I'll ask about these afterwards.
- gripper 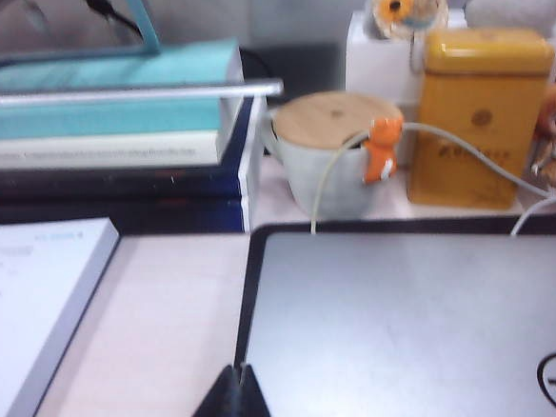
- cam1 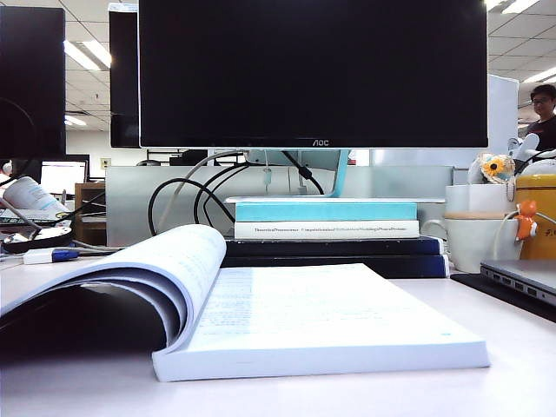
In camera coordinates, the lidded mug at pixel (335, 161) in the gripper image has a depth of 31 cm.
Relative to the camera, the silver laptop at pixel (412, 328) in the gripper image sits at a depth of 23 cm.
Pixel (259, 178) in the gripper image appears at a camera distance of 41 cm.
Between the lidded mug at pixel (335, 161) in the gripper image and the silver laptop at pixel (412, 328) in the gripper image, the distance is 13 cm.
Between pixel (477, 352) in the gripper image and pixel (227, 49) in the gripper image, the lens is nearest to pixel (477, 352) in the gripper image.
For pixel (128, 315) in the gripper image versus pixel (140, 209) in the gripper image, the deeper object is pixel (140, 209) in the gripper image.
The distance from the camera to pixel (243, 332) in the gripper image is 26 cm.
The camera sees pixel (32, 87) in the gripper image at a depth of 39 cm.
